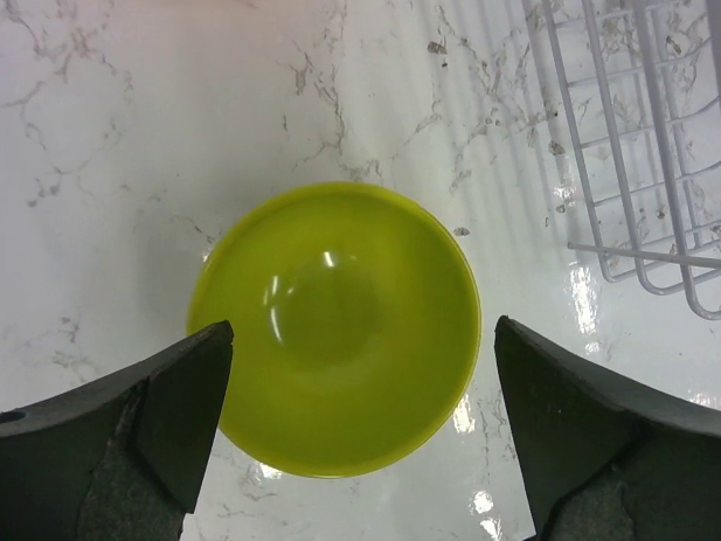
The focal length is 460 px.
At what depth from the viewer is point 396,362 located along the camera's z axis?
206 millimetres

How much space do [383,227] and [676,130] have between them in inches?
8.22

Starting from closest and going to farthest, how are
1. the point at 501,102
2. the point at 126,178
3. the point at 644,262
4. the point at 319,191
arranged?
the point at 319,191 < the point at 126,178 < the point at 501,102 < the point at 644,262

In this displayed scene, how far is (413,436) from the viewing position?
0.18 meters

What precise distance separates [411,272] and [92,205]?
0.467 ft

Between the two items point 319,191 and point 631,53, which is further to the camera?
point 631,53

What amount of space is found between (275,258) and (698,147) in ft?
0.87

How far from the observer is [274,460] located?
168 mm

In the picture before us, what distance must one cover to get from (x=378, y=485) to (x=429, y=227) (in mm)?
147

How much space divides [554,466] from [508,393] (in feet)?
0.11

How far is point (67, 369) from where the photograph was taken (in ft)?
0.66

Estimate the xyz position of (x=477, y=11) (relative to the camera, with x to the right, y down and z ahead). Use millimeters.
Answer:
(61, -135, 236)

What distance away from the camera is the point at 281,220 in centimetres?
17.8

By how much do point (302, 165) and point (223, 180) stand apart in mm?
37

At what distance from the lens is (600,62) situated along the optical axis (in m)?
0.26

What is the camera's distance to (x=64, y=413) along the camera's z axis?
0.08 m

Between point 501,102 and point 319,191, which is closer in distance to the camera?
point 319,191

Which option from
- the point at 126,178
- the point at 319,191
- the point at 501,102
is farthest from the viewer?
the point at 501,102

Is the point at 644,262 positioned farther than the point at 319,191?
Yes

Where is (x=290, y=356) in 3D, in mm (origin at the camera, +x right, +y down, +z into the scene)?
(-32, 39, 209)

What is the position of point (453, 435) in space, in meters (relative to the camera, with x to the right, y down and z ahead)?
(0.051, 0.090, 0.249)

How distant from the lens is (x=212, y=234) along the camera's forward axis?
21.3 centimetres

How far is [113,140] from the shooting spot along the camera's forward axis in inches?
7.90
